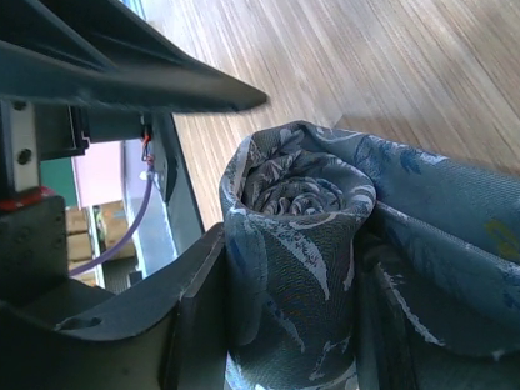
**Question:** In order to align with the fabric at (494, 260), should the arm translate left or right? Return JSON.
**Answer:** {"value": "right"}

